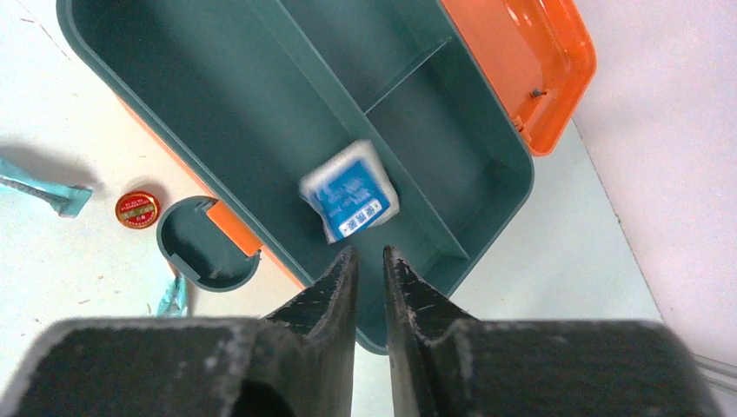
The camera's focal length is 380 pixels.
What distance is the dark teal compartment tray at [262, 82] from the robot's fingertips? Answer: 10.4cm
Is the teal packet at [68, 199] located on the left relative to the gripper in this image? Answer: yes
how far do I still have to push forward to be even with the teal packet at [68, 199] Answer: 6.6cm
